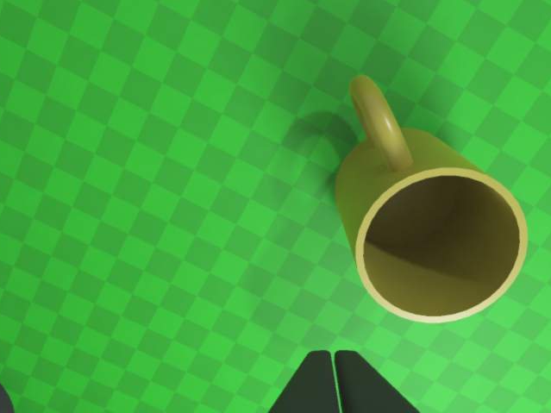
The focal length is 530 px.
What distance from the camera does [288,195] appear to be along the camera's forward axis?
0.282 metres

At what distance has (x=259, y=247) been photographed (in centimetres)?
29.2

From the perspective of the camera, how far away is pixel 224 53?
10.17 inches

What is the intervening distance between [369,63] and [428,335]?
16.0 cm

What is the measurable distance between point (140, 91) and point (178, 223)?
0.073m

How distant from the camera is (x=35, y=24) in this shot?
25.4 centimetres

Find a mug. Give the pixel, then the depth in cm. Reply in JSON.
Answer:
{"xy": [426, 224], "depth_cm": 28.3}

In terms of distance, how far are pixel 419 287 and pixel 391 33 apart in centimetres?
12.1

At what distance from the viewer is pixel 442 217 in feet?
0.925

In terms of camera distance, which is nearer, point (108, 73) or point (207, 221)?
point (108, 73)

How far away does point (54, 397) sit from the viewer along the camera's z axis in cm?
32.7

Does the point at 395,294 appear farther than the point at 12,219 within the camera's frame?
No

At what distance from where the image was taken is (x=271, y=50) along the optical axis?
10.15 inches

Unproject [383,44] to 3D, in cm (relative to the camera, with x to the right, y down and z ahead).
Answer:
(5.2, -7.9, 25.7)

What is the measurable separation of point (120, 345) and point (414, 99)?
8.61 inches

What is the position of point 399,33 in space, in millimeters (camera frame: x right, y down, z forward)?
(60, -83, 255)

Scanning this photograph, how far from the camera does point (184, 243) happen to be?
0.292 m
